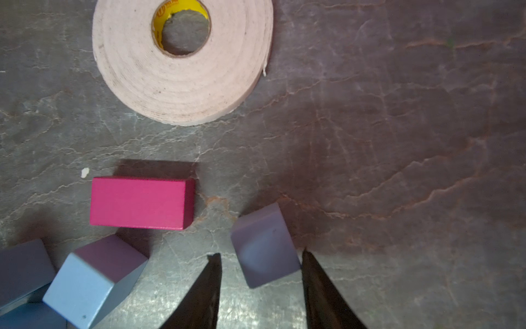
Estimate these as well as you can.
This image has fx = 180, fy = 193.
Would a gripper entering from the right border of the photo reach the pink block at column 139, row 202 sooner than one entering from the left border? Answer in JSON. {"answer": "no"}
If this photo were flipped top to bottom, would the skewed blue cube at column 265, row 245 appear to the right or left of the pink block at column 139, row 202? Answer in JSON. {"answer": "right"}
